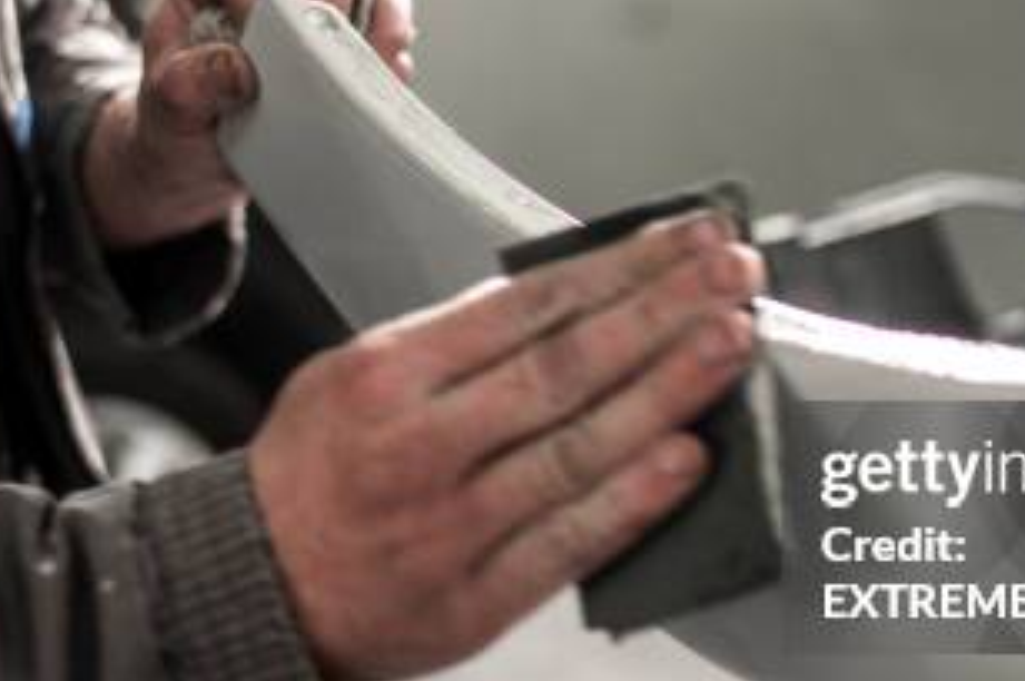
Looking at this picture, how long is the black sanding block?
approximately 11.4 cm
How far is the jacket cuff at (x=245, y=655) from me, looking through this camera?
approximately 81.3 cm
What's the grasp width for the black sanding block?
approximately 6.4 cm
